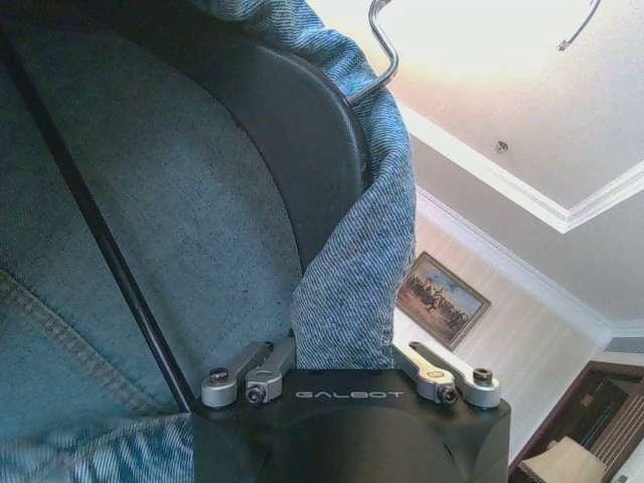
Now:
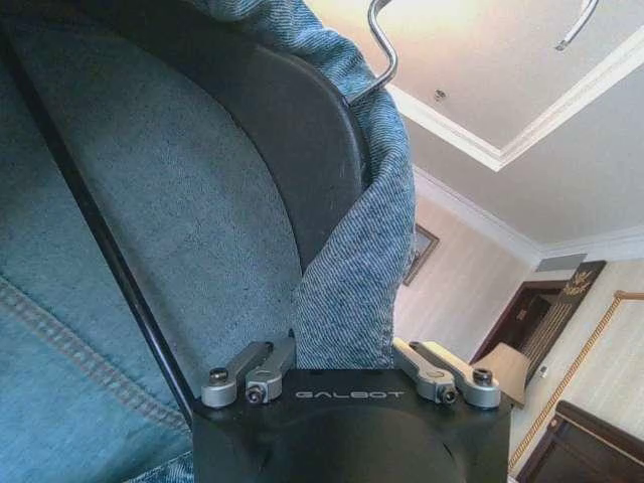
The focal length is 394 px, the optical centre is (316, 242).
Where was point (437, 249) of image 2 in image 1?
[487, 313]
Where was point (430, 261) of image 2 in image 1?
[479, 326]
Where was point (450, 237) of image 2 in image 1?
[503, 302]
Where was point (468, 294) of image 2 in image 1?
[522, 368]
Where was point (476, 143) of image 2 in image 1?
[540, 200]
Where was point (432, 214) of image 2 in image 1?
[484, 275]
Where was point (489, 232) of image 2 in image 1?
[549, 301]
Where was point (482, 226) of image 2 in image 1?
[541, 293]
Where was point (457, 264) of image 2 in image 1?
[510, 332]
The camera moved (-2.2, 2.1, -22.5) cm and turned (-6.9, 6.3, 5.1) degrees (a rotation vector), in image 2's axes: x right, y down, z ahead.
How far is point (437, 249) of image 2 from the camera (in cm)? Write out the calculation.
In image 1: (487, 313)
Lens distortion: small
Without the rotation = (487, 313) rotated by (6.9, -6.3, -5.1) degrees = (439, 250)
Shift in x = 439 - 437 = 2 px, too small to triangulate
Estimated depth: about 419.8 cm
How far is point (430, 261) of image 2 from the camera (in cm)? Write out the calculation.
In image 1: (479, 326)
Lens distortion: small
Without the rotation = (479, 326) rotated by (6.9, -6.3, -5.1) degrees = (433, 263)
Shift in x = 433 - 430 = 3 px, too small to triangulate
Estimated depth: about 419.1 cm
